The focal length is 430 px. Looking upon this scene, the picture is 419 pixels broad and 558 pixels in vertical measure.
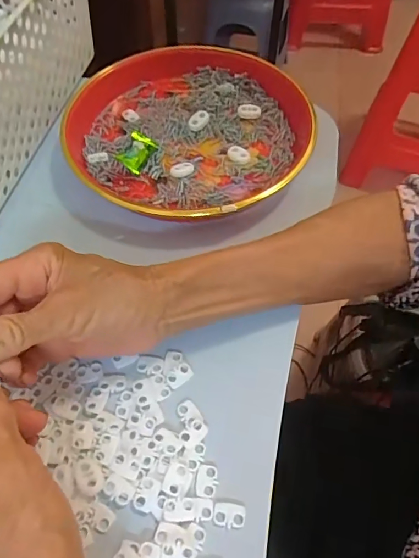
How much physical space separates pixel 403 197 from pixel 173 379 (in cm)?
19.9

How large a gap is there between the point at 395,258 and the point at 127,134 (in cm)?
26.8

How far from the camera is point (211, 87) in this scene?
44.4 cm

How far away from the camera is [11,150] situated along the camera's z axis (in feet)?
1.197

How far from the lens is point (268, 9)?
1.695 m

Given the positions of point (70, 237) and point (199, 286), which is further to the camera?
point (70, 237)

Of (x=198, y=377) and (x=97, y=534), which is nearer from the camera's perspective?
(x=97, y=534)

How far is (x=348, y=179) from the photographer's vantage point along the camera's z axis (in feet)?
4.928

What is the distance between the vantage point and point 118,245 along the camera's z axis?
353 millimetres

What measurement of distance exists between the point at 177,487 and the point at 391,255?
20.3cm

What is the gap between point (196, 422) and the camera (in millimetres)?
265

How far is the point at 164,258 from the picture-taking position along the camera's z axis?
35.2 cm

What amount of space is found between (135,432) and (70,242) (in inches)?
6.82

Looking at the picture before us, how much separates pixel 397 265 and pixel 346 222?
4.6cm

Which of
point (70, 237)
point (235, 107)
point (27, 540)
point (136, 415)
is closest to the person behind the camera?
point (27, 540)

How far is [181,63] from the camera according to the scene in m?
0.458

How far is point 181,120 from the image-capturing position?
42.2cm

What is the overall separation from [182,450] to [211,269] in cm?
11.3

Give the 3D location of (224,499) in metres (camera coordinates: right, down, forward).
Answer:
(0.008, 0.128, 0.241)

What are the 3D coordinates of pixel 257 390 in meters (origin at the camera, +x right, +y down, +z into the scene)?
(0.032, 0.075, 0.282)

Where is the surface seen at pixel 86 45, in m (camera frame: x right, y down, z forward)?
(-0.130, -0.244, 0.461)

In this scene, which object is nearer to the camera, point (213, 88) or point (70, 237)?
point (70, 237)

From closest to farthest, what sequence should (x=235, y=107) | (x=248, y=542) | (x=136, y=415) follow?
(x=248, y=542)
(x=136, y=415)
(x=235, y=107)
